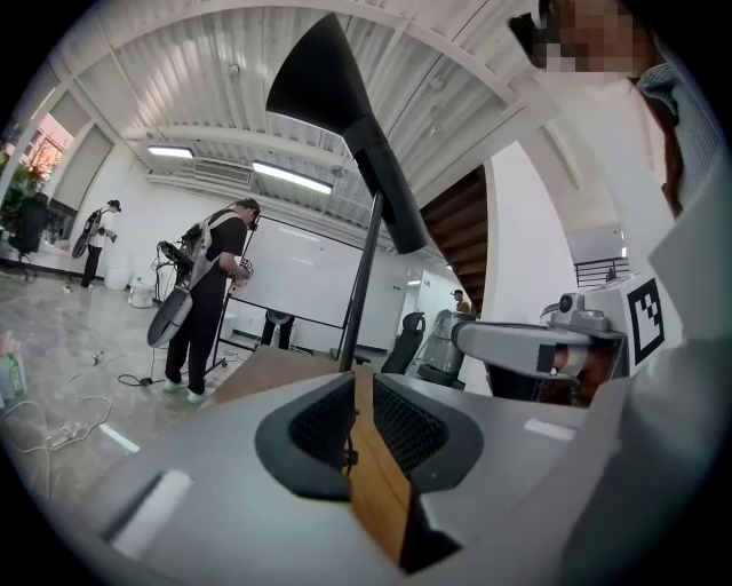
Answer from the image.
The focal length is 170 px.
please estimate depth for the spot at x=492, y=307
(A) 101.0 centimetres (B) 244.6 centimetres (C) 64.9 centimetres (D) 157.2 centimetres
A
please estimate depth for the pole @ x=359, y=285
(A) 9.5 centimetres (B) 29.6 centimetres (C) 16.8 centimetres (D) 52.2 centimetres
C
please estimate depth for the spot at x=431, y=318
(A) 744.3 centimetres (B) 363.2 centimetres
B
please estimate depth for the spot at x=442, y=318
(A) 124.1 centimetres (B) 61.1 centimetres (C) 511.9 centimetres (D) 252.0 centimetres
D
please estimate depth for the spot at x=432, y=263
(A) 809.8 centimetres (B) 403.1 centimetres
B
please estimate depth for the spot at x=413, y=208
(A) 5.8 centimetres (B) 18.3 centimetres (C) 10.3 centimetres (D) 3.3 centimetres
B
